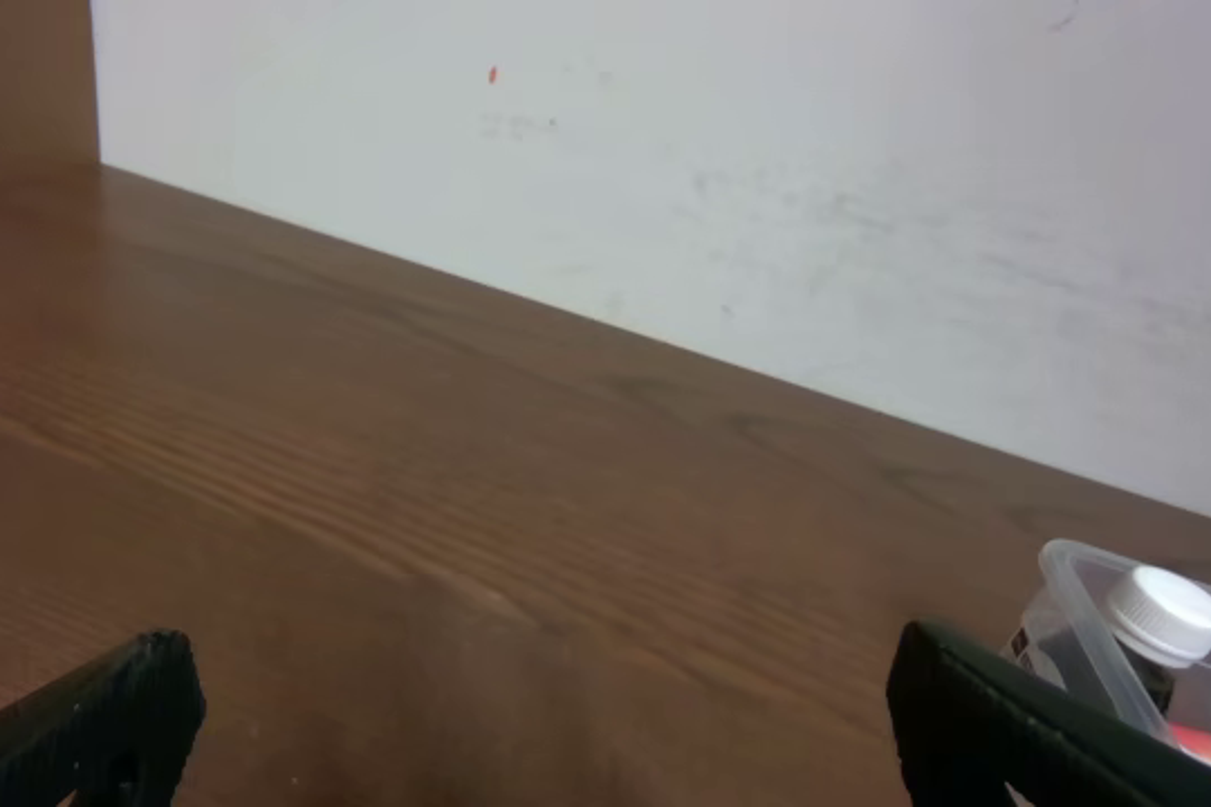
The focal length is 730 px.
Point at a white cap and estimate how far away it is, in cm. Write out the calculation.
Position in the image: (1167, 617)
Opposite edges: (1139, 654), (1188, 581)
Size in pixels = sqrt((1188 - 1139)**2 + (654 - 581)**2) = 88 px
Actual size ~ 3.2 cm
Depth = focal length * actual size / size in pixels = 730 * 3.2 / 88 = 26.5 cm
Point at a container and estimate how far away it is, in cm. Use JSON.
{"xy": [1064, 646], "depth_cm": 26.6}
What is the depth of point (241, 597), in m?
0.302
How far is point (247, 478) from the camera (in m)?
0.364
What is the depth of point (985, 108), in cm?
48.9
